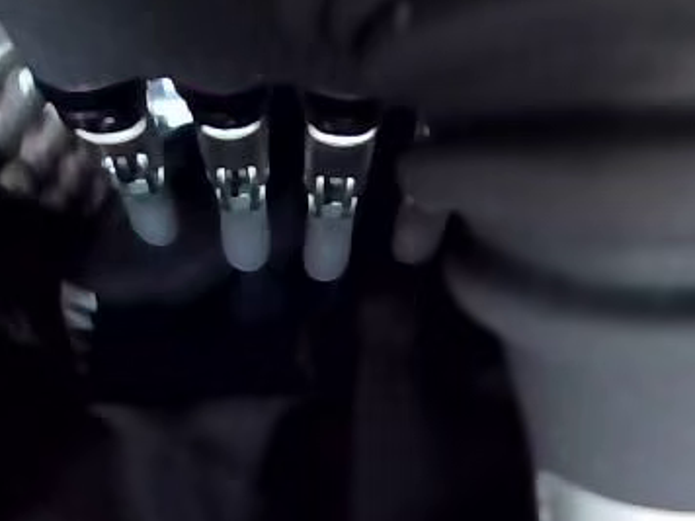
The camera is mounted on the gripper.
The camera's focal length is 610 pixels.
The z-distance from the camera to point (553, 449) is 7.2cm.
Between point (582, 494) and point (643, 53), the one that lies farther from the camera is point (582, 494).
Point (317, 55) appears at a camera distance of 7.7cm.
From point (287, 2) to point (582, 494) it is 6.5cm.
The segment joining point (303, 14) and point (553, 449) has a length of 5.7cm.
